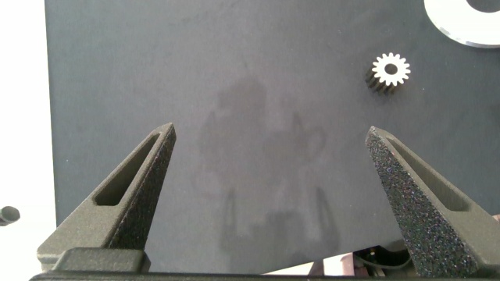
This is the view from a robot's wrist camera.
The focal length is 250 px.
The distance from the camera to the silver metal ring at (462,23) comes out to 317 mm.
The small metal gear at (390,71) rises 27 mm from the tabletop.
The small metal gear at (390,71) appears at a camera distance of 300 mm.
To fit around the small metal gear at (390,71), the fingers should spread 39 mm.
